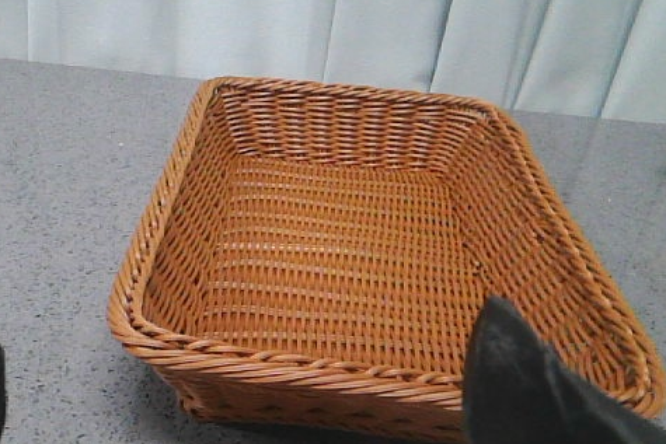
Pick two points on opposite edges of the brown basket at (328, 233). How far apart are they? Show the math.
True size ~ 24.3 cm
Opposite edges: (133, 239), (613, 283)
Size in pixels = sqrt((613 - 133)**2 + (283 - 239)**2) = 482 px
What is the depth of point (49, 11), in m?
0.709
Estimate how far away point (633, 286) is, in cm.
46.9
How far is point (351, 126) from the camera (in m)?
0.559
